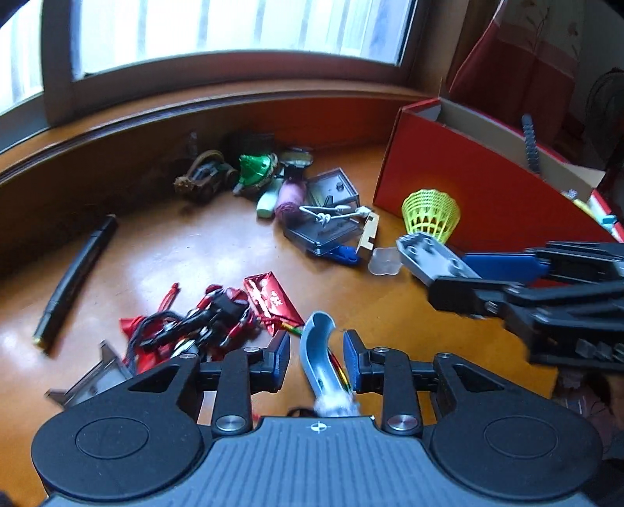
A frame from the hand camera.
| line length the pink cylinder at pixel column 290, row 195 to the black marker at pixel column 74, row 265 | 21.5 cm |
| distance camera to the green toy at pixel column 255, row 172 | 29.6 cm |
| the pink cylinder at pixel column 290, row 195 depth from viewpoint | 27.7 cm |
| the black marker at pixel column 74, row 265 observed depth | 18.4 cm |
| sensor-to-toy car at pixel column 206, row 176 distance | 28.5 cm |
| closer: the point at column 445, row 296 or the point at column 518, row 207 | the point at column 445, row 296 |
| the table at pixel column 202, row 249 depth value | 24.4 cm |
